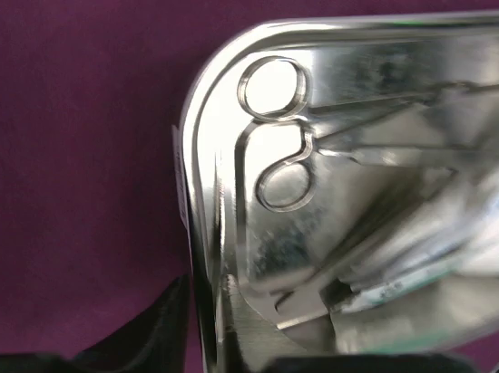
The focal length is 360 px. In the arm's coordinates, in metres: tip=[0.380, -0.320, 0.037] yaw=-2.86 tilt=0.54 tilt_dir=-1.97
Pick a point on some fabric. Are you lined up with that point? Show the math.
Fabric: at (57, 234)
Where the gripper would land: (205, 278)
Gap right in the image ≈ -0.054 m
Gap up in the image ≈ 0.022 m
Image right, in the arm's axes = (cos(yaw), sin(yaw)) = (cos(-2.86), sin(-2.86)) = (-0.961, -0.278)
Image up, in the arm's axes = (-sin(yaw), cos(yaw)) = (0.278, -0.961)
Move = gap right · image right + gap up · image up = -0.054 · (-0.961, -0.278) + 0.022 · (0.278, -0.961) = (0.058, -0.006) m
New position = tip + move = (0.380, -0.320) + (0.058, -0.006) = (0.438, -0.326) m
Distance to move = √(0.058² + (-0.006)²) = 0.058 m
Lined up (within 0.02 m)? 0.058 ≥ 0.02, so no
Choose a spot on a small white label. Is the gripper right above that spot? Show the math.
Small white label: at (180, 171)
Where the gripper would land: (205, 278)
Gap right in the image ≈ -0.007 m
Gap up in the image ≈ 0.045 m
Image right, in the arm's axes = (cos(yaw), sin(yaw)) = (cos(-2.86), sin(-2.86)) = (-0.961, -0.278)
Image up, in the arm's axes = (-sin(yaw), cos(yaw)) = (0.278, -0.961)
Move = gap right · image right + gap up · image up = -0.007 · (-0.961, -0.278) + 0.045 · (0.278, -0.961) = (0.019, -0.041) m
New position = tip + move = (0.380, -0.320) + (0.019, -0.041) = (0.399, -0.361) m
Distance to move = √(0.019² + (-0.041)²) = 0.045 m
Lined up (within 0.02 m)? 0.045 ≥ 0.02, so no
